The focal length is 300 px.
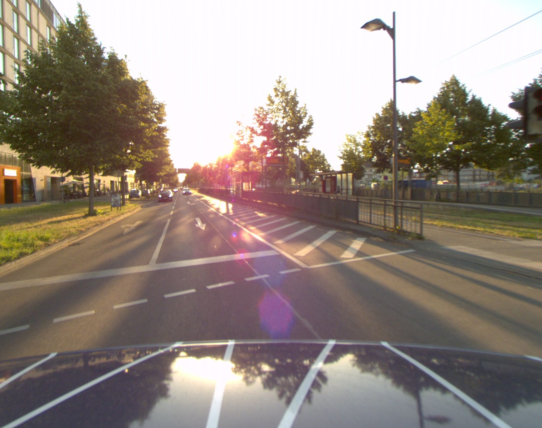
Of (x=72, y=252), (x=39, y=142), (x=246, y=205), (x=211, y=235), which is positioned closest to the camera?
(x=72, y=252)

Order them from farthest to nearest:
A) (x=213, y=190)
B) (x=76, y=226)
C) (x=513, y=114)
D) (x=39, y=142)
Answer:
1. (x=213, y=190)
2. (x=39, y=142)
3. (x=76, y=226)
4. (x=513, y=114)

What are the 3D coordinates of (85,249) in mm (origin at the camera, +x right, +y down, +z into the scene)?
(-5720, 1103, 8479)

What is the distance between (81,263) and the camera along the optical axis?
22.7 feet

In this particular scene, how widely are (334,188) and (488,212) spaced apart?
68.0ft

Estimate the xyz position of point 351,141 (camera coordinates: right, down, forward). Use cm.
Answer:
(830, -780, 3267)

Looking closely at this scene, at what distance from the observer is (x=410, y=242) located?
28.0ft

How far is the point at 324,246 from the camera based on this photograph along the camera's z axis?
335 inches

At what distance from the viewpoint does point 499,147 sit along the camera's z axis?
29.6 m

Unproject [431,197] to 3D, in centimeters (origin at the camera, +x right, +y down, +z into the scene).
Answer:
(1184, -136, 2429)

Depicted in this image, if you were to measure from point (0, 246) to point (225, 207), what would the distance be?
17.6 metres

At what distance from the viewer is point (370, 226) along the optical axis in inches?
448

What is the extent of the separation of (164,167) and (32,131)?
33064 mm

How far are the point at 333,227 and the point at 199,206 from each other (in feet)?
58.8

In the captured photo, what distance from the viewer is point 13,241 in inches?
318

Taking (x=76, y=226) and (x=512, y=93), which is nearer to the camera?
(x=76, y=226)

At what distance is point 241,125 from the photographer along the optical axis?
2731 cm

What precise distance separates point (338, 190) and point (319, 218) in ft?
76.8

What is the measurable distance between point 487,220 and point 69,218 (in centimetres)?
2044

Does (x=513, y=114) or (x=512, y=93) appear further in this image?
(x=512, y=93)

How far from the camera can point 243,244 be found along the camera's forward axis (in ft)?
29.2

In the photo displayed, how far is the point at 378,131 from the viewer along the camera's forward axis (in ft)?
143

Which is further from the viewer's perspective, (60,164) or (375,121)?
(375,121)
